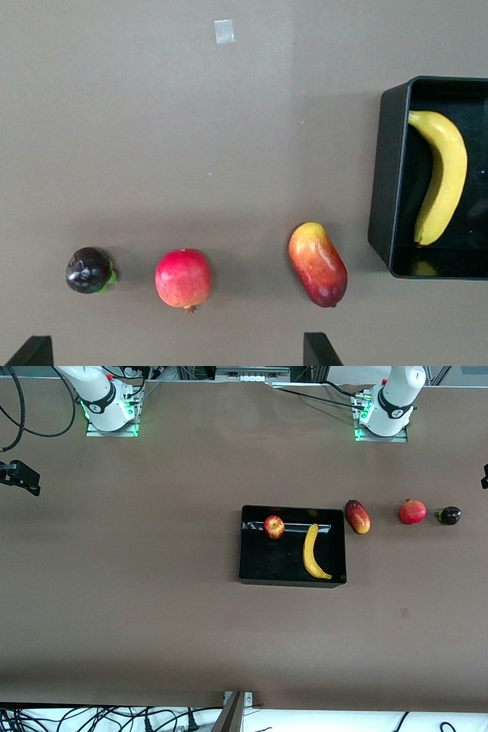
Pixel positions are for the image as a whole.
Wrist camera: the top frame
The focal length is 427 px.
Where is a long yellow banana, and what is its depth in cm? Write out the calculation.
Position in the image: (438, 173)
Edges: (437, 113), (442, 233)
Size in the image = √((442 − 437)² + (233 − 113)²) = 120 px
True size ≈ 16.1 cm
Depth = focal length × true size / size in the image = 427 × 16.1 / 120 = 57.3 cm
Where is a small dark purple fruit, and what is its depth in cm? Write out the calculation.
Position in the image: (88, 270)
Edges: (80, 293), (99, 249)
Size in the image = √((99 − 80)² + (293 − 249)²) = 48 px
True size ≈ 6.3 cm
Depth = focal length × true size / size in the image = 427 × 6.3 / 48 = 56.0 cm
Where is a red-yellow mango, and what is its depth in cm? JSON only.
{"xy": [318, 263], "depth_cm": 56.0}
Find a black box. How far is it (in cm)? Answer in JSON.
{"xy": [382, 178], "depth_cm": 55.0}
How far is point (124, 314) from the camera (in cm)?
62.7
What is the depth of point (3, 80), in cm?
57.3
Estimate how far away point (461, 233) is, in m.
0.606
